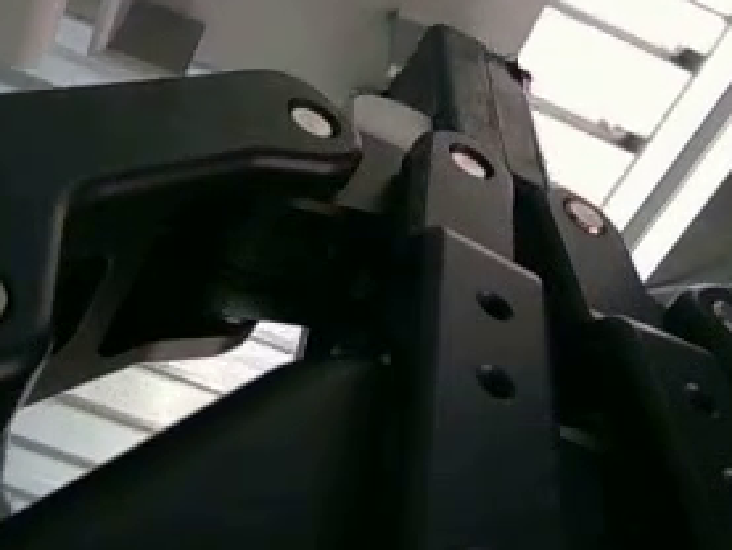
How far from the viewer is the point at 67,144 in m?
0.09

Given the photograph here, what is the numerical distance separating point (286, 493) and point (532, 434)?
0.02 m

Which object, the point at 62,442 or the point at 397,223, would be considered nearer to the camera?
the point at 397,223

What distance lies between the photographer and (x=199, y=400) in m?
0.50

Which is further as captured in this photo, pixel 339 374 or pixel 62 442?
pixel 62 442

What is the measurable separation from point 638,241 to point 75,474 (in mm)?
300

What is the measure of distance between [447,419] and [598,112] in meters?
0.33

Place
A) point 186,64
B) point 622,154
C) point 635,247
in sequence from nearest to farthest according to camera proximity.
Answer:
1. point 186,64
2. point 622,154
3. point 635,247

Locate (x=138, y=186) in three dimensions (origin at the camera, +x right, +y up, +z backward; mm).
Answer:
(-21, 8, -96)

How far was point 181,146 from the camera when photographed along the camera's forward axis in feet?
0.33

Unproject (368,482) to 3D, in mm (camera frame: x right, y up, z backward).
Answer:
(0, -16, -82)

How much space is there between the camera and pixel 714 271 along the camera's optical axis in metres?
1.49

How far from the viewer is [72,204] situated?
90mm

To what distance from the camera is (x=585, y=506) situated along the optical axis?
0.09 meters

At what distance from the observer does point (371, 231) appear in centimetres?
11.6

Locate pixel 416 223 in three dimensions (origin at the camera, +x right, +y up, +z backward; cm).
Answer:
(0.5, 0.5, -10.8)

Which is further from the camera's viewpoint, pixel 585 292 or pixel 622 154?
pixel 622 154

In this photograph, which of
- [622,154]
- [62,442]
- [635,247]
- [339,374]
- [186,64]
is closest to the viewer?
[339,374]

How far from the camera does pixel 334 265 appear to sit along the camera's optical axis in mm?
116

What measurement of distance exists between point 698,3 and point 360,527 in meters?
0.33

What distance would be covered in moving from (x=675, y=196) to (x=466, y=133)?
11.68 inches

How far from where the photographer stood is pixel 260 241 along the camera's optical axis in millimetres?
112

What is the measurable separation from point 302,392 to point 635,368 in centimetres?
3.3
